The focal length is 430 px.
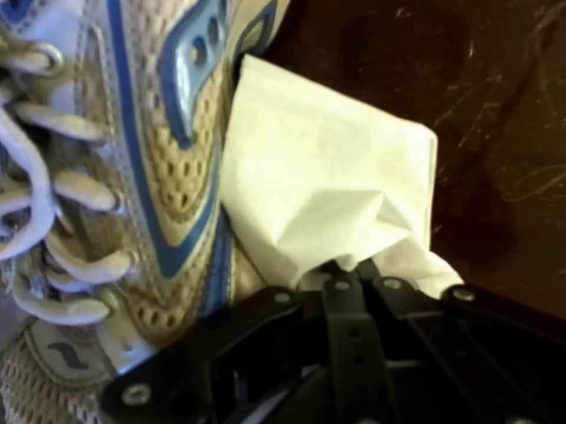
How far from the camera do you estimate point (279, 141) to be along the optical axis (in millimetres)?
142

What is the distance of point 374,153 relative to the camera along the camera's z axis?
0.483 feet

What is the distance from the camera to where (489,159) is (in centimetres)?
18.5

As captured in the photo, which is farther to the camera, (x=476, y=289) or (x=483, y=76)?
(x=483, y=76)

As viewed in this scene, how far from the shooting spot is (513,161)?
0.603ft

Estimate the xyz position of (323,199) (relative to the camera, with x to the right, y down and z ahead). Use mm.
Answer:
(13, -4, 144)

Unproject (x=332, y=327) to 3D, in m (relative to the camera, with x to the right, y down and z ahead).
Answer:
(0.011, 0.027, 0.100)

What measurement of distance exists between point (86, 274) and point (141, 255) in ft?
0.045

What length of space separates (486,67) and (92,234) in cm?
16.7

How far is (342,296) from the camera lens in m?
0.122

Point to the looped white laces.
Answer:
(42, 195)

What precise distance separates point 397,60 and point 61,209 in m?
0.149

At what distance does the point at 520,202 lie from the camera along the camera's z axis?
184mm

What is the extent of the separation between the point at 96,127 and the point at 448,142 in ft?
0.476

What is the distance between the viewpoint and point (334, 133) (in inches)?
5.73

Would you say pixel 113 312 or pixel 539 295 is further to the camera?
pixel 539 295

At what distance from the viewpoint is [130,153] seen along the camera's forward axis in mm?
98

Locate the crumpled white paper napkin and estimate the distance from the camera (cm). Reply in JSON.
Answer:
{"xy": [322, 158], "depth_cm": 14.5}
